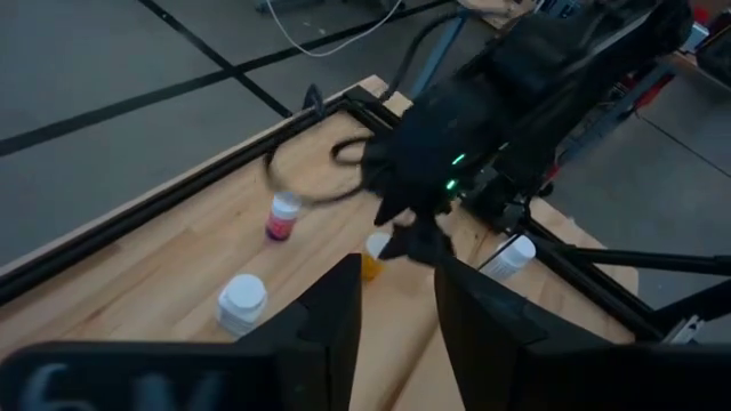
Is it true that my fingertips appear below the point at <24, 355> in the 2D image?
No.
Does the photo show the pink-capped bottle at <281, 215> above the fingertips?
Yes.
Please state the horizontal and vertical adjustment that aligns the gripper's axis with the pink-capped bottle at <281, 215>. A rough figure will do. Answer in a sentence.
It's 13cm to the left and 12cm down in the gripper's frame.
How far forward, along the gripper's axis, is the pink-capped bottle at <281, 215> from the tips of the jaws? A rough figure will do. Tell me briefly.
The pink-capped bottle at <281, 215> is 36cm ahead.
